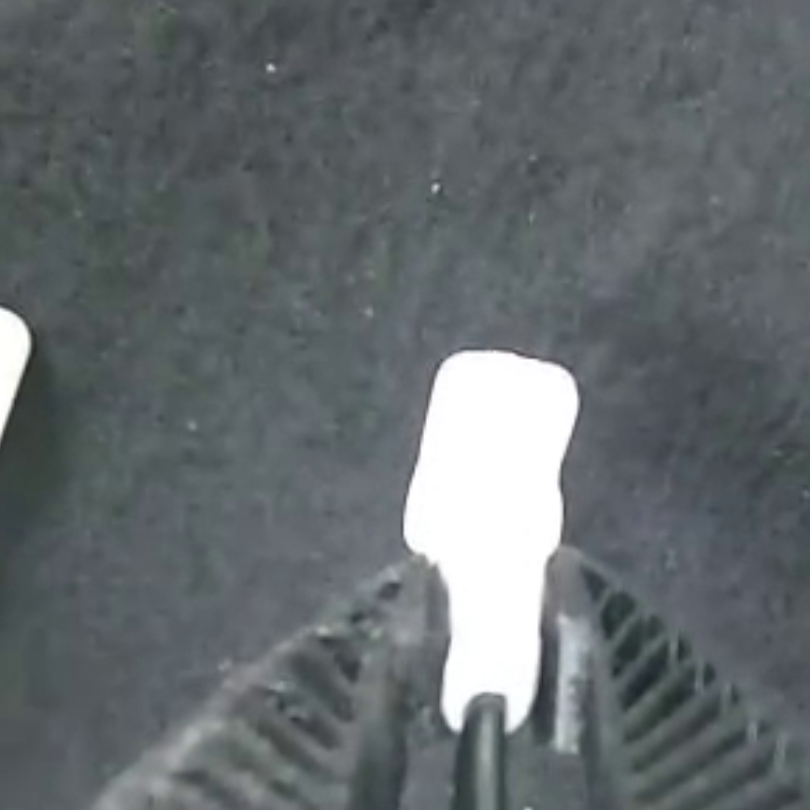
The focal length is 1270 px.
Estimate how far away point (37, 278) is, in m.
0.16
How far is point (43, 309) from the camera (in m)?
0.16
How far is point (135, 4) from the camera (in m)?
0.16
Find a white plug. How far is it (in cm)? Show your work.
Location: (489, 461)
Endpoints: (404, 528), (554, 552)
Size in the image = sqrt((554 - 404)**2 + (552 - 528)**2) = 152 px
Actual size ~ 1.6 cm
Depth = focal length * actual size / size in the image = 1270 * 1.6 / 152 = 13.4 cm
